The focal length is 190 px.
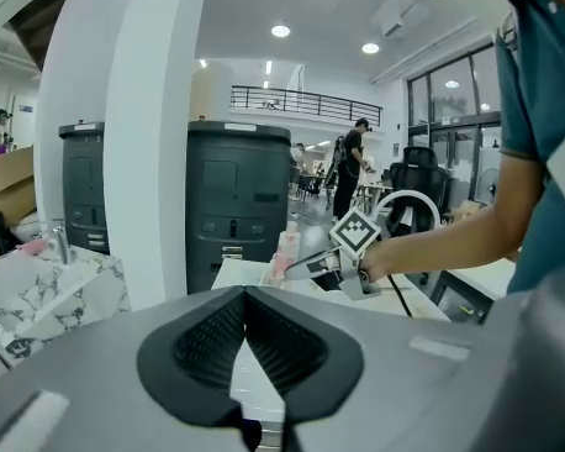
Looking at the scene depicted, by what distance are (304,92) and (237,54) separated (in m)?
2.553

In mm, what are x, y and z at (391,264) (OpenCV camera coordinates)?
(198, 73, 328)

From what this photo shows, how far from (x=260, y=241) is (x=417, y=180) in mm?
1417

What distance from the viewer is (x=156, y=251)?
521 mm

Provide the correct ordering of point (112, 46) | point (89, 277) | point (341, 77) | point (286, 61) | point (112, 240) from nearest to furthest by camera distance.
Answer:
point (89, 277)
point (112, 240)
point (112, 46)
point (286, 61)
point (341, 77)

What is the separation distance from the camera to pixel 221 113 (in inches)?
62.79

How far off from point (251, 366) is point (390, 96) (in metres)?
8.060

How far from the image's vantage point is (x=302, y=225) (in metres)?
3.024

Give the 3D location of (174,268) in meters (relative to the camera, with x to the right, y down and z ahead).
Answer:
(-0.411, 0.179, 0.650)

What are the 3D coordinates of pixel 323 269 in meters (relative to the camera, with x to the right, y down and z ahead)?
(0.079, 0.083, 0.359)

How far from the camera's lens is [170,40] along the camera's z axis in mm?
320

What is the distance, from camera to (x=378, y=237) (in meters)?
0.344

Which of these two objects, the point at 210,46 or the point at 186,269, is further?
the point at 210,46

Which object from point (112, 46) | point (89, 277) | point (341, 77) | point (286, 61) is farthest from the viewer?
point (341, 77)

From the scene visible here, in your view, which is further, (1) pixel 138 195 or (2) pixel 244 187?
(2) pixel 244 187

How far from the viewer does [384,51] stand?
4046 millimetres

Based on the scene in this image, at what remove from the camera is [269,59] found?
4.688 meters

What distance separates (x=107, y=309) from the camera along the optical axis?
43.8cm

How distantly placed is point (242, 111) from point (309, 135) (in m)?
2.361

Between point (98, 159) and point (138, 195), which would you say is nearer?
point (138, 195)

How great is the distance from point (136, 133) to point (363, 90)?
302.23 inches

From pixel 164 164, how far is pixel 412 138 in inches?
289.27

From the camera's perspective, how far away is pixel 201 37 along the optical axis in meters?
3.468
